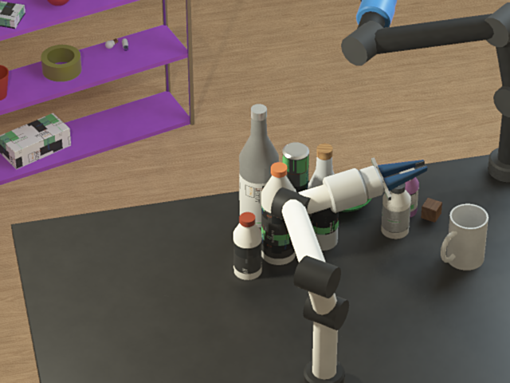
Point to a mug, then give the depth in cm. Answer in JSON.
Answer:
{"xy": [465, 237], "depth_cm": 351.4}

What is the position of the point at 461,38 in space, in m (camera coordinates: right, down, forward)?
(0.401, -0.296, 3.584)

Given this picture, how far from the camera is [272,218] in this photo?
138.07 inches

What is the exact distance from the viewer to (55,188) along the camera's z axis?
5.12 m

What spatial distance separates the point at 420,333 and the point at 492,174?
48.4cm

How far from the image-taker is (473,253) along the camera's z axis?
3.54 m

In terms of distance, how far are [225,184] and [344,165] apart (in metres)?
0.34

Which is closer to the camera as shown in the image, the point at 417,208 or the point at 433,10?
the point at 417,208

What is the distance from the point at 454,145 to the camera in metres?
5.25

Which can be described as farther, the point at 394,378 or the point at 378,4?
the point at 378,4

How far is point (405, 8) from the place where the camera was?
5.78 metres

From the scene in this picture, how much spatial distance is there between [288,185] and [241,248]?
0.15 meters

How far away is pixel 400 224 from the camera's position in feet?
11.86

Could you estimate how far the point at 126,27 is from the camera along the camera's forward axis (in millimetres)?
5707

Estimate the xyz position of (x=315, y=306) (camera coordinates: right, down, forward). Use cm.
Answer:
(10.3, 19.8, 317.6)

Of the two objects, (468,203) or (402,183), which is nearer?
(402,183)

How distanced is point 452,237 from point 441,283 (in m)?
0.10

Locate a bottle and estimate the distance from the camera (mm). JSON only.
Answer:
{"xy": [272, 225], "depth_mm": 3518}

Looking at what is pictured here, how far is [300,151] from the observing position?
363.5 centimetres
